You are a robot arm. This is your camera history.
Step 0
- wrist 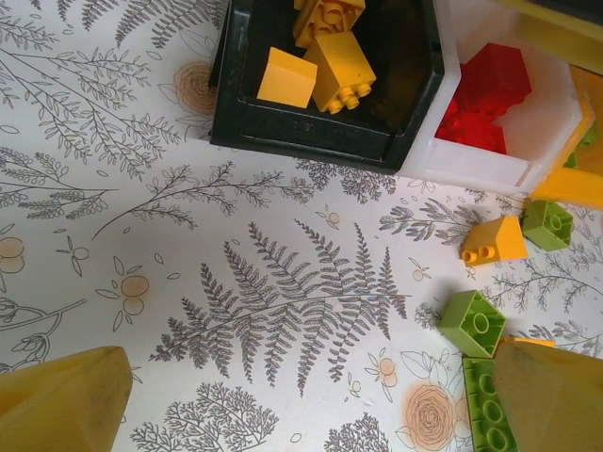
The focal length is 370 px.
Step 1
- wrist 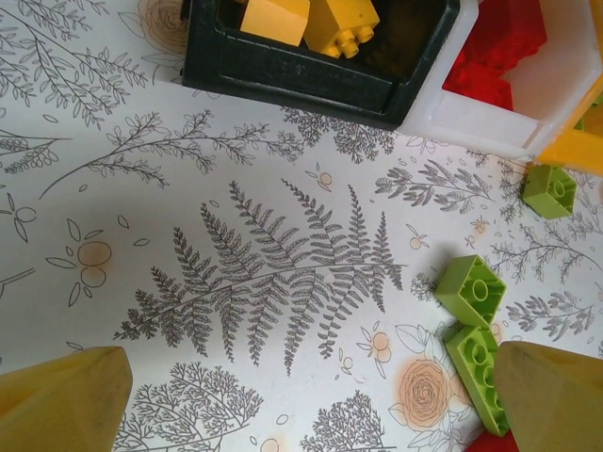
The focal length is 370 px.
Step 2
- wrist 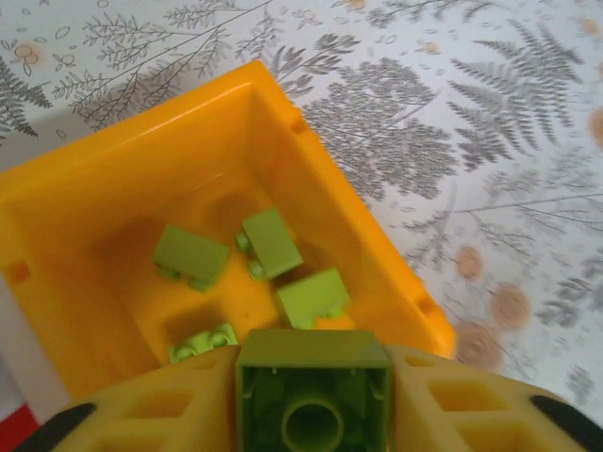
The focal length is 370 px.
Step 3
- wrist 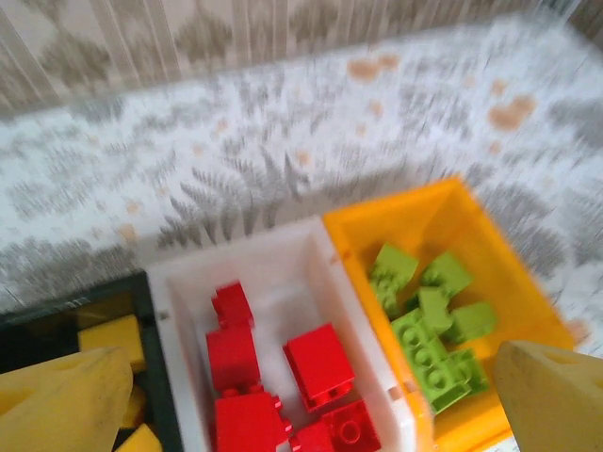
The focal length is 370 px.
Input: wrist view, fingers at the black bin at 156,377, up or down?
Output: down
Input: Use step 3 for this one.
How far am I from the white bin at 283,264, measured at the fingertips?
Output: 18.3 cm
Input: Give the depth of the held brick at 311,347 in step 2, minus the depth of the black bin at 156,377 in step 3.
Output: -12.1 cm
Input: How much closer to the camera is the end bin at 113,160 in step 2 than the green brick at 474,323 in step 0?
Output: 10.1 cm
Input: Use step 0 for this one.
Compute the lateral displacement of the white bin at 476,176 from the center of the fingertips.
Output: right 11.8 cm
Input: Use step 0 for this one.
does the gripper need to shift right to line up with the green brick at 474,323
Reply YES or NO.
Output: YES
